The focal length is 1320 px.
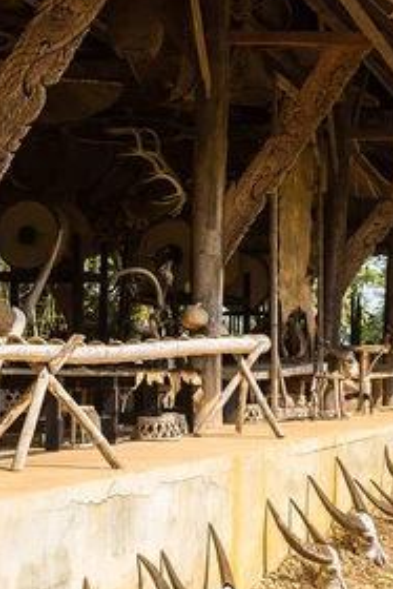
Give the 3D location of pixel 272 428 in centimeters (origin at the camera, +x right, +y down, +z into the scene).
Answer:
(51, 90, 888)

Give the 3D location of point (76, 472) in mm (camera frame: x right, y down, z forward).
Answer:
(-510, 757, 5565)

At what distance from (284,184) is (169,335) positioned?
2540 millimetres

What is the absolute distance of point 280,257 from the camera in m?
12.3

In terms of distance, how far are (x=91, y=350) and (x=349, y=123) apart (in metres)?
7.75

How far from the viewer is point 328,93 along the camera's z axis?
1014 centimetres

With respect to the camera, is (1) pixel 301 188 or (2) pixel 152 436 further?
(1) pixel 301 188

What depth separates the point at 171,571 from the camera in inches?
231

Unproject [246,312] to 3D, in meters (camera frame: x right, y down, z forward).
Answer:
(0.58, 0.21, 15.25)

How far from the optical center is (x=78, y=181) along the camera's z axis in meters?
12.9

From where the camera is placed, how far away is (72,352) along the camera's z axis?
569 cm

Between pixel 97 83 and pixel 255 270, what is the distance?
16.4 ft

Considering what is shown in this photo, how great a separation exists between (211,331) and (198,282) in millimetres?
350

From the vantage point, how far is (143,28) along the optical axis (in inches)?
352

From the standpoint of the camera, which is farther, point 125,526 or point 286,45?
point 286,45

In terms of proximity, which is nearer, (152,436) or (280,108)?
(152,436)

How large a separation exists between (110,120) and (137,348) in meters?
6.02

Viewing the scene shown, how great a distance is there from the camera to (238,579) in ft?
23.4

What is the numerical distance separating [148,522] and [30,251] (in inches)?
265

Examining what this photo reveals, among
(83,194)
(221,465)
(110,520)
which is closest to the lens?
(110,520)

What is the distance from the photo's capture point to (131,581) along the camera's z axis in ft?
18.4

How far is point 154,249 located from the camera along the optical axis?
46.8ft

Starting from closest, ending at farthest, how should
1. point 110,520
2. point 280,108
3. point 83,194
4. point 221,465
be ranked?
point 110,520 → point 221,465 → point 280,108 → point 83,194
